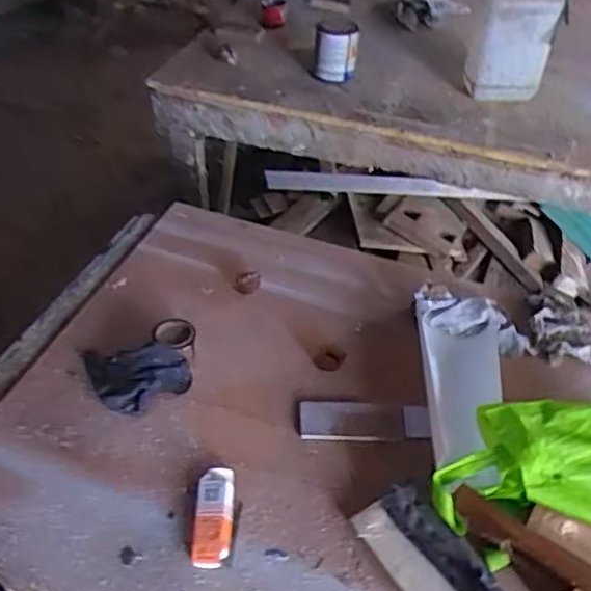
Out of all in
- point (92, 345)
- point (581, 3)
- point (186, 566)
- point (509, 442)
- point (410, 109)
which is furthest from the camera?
point (581, 3)

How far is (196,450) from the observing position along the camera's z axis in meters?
1.018

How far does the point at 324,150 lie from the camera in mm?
1628

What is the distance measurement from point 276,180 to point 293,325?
91.9 cm

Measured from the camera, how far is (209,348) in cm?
114.0

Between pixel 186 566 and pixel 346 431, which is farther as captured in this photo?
pixel 346 431

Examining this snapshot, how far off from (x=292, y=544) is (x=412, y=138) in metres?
0.963

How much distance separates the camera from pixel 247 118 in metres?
1.614

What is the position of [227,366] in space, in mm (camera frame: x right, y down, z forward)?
(-113, 119, 1130)

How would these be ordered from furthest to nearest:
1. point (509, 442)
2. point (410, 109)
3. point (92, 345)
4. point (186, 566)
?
point (410, 109)
point (92, 345)
point (509, 442)
point (186, 566)

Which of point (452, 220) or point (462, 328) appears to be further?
point (452, 220)

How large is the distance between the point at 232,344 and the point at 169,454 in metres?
0.231

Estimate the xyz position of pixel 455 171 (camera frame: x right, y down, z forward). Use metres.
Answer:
(0.363, -0.281, 1.537)

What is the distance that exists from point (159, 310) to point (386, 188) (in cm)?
111.5

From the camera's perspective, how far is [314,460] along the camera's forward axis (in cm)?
102.1

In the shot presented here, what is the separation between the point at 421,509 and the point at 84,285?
73.3 centimetres

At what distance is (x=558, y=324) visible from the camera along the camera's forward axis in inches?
47.53

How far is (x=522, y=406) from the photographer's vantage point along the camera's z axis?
1.006 m

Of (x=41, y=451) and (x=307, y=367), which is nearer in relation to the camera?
(x=41, y=451)

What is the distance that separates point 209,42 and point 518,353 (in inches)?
45.58

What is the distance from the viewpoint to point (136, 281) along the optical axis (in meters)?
1.247

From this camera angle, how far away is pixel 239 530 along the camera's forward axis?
92.7 centimetres

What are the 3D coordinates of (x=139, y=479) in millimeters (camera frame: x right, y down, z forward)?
(-227, 268, 977)
